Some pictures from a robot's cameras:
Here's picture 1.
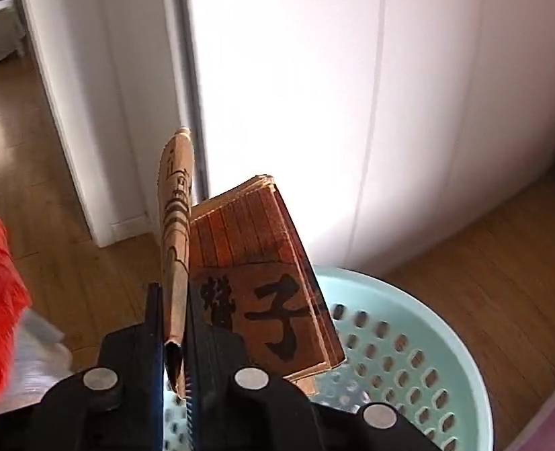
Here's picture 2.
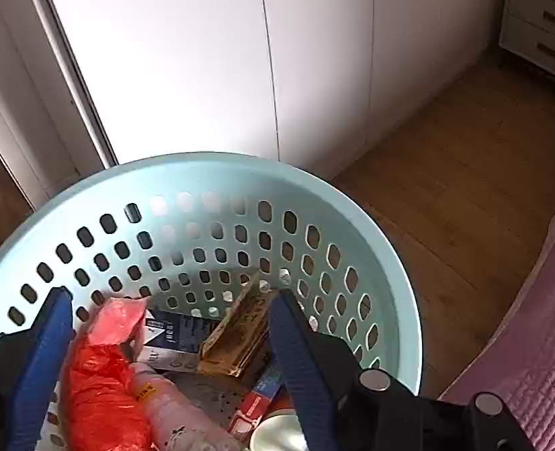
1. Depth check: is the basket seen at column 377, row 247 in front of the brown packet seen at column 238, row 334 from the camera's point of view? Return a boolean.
True
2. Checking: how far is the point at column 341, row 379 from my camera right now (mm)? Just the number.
85
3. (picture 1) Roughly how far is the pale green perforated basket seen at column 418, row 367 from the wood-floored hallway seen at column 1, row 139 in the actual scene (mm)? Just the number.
2392
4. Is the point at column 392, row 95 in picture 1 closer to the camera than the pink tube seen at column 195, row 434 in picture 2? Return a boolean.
False
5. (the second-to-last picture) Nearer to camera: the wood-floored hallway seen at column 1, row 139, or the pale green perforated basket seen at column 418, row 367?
pale green perforated basket
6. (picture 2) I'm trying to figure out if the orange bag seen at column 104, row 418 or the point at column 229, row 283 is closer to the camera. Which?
orange bag seen at column 104, row 418
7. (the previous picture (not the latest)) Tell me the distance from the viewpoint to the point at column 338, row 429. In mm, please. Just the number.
77
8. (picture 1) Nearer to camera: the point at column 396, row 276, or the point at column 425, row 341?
point at column 425, row 341
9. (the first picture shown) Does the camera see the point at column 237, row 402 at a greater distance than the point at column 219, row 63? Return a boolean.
False
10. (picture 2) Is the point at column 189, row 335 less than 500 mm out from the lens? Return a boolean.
True
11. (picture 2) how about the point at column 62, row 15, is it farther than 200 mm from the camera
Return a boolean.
True
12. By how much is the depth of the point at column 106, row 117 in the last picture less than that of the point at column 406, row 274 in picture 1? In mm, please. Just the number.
705
